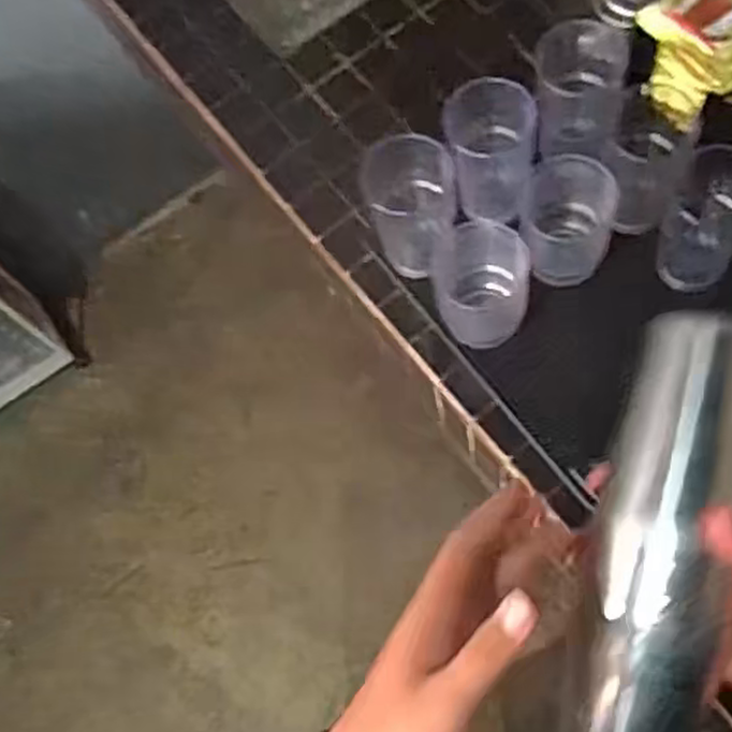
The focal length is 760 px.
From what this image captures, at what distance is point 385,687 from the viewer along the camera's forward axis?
0.321 meters

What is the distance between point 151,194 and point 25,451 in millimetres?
709

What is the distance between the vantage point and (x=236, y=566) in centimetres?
162.7

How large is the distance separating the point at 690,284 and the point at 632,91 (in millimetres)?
186

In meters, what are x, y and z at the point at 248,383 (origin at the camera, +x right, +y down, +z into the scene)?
(-0.254, 0.062, 1.773)

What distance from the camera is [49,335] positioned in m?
1.873

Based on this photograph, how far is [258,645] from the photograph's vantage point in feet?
5.096

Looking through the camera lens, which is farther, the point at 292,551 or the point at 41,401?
the point at 41,401

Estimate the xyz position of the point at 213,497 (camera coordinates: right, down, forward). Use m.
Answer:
(-0.328, 0.305, 1.684)

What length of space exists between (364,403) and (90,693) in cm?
84.4

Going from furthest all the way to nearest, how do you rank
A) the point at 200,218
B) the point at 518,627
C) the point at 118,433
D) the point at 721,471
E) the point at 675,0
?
the point at 200,218
the point at 118,433
the point at 675,0
the point at 721,471
the point at 518,627

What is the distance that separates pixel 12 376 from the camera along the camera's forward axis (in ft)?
6.035

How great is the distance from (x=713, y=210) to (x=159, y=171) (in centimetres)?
162.2

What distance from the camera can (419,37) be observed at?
96.0 centimetres

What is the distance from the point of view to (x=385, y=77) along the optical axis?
0.944 metres

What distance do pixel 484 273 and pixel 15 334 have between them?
1.365m

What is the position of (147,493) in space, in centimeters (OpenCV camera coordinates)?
(-47.2, 29.9, 171.2)

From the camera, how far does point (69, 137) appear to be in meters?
1.944

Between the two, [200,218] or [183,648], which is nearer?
[183,648]

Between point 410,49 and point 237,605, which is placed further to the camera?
point 237,605

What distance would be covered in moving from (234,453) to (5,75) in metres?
0.882

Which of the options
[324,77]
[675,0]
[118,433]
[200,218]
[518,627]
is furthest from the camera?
[200,218]

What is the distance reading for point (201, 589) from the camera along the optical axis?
1614 mm
